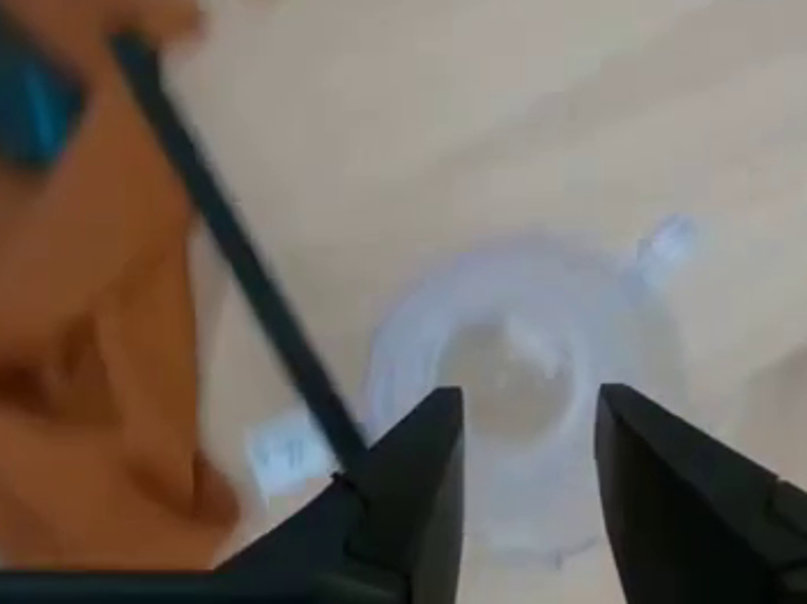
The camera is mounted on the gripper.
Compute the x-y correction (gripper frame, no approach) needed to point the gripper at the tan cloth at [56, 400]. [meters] 0.211 m to the left / 0.127 m down
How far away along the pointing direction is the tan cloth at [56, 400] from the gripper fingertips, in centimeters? 23.1 cm
